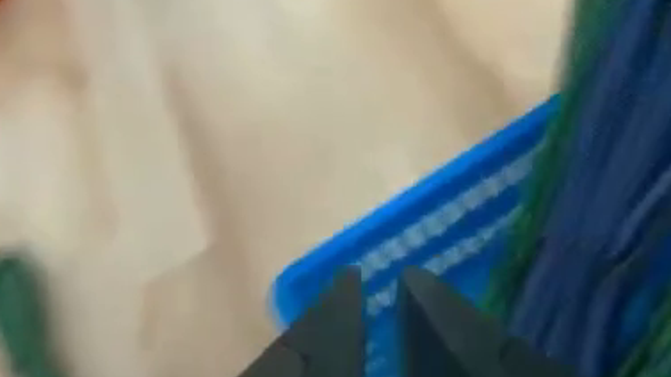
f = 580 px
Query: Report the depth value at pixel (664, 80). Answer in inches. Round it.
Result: 5in
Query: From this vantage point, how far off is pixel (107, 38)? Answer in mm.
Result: 333mm
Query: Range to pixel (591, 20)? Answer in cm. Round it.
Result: 14cm
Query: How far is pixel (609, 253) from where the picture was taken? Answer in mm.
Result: 134mm
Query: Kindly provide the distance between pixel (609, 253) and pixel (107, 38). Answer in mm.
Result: 298mm
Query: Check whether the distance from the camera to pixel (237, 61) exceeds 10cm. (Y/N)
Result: Y
